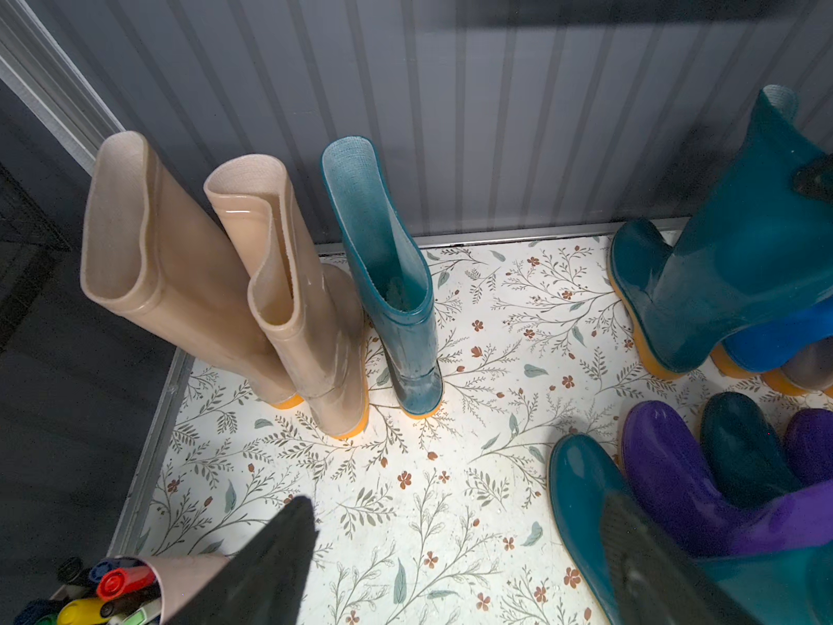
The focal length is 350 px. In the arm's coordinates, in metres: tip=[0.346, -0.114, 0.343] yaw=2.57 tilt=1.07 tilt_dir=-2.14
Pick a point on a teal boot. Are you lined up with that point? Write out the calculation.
Teal boot: pixel (360, 194)
Spot straight below the gripper: (453, 552)
Gap right in the picture: about -0.071 m
Gap up in the picture: about 0.201 m
Picture right, in the arm's axes = (cos(yaw), sin(yaw)) = (cos(2.57), sin(2.57)) = (-0.841, 0.541)
Picture up, in the arm's axes = (-sin(yaw), cos(yaw)) = (-0.541, -0.841)
Move = gap right * picture right + gap up * picture up = -0.071 * (-0.841, 0.541) + 0.201 * (-0.541, -0.841) = (-0.049, -0.207) m
New position = tip + move = (0.346, -0.114) + (-0.049, -0.207) = (0.297, -0.321) m
Length of the move = sqrt((-0.049)^2 + (-0.207)^2) = 0.213 m
Lined up (within 0.02 m)? 0.213 >= 0.02, so no
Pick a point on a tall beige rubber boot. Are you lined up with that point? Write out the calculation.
Tall beige rubber boot: pixel (162, 270)
Spot straight below the gripper: (453, 552)
Gap right in the picture: about -0.196 m
Gap up in the picture: about 0.140 m
Picture right, in the arm's axes = (cos(yaw), sin(yaw)) = (cos(2.57), sin(2.57)) = (-0.841, 0.541)
Picture up, in the arm's axes = (-sin(yaw), cos(yaw)) = (-0.541, -0.841)
Move = gap right * picture right + gap up * picture up = -0.196 * (-0.841, 0.541) + 0.140 * (-0.541, -0.841) = (0.089, -0.224) m
New position = tip + move = (0.346, -0.114) + (0.089, -0.224) = (0.435, -0.338) m
Length of the move = sqrt(0.089^2 + (-0.224)^2) = 0.241 m
Lined up (within 0.02 m)? 0.241 >= 0.02, so no
